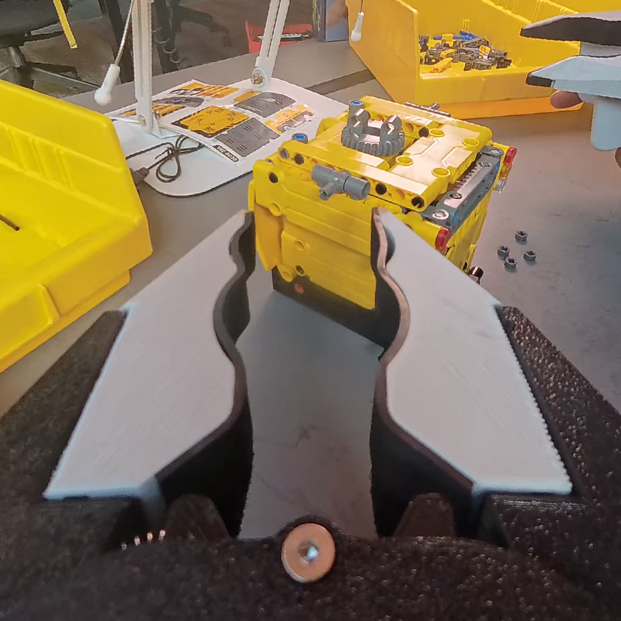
Query: From the camera's point of view, how much farther is the surface at (379, 6) than the surface at (192, 199) (mm)? Number only.
Result: 90
Query: How far into the scene is the surface at (430, 0), counting from the camera (mm)? Number only.
Result: 580
Query: Tell me: the surface at (268, 479) or the surface at (21, 20), which is nearer the camera?
Result: surface at (268, 479)
Query: Camera-to-surface at (138, 614) range (mm)? Number only.
Result: 51
